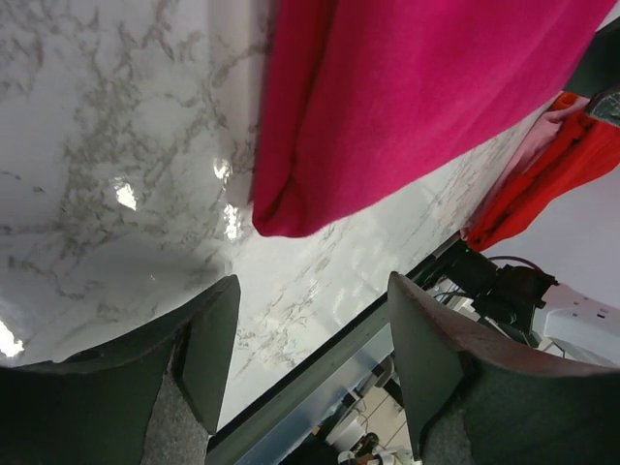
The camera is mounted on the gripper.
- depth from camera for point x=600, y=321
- 46.3cm.
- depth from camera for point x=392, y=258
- 34.9cm.
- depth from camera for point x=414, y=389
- 10.9cm.
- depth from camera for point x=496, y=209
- 49.3cm.
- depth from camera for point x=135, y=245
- 10.7cm.
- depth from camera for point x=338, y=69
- 9.1cm.
